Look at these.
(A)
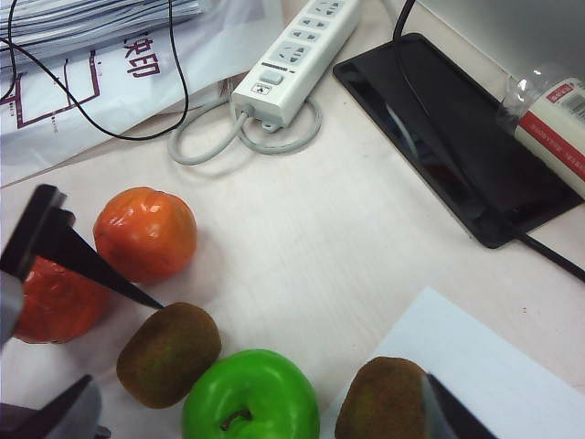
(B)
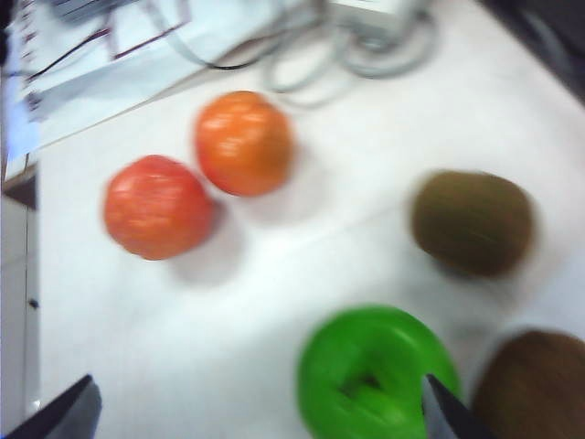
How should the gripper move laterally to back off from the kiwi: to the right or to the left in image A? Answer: right
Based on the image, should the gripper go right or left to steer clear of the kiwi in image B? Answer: left
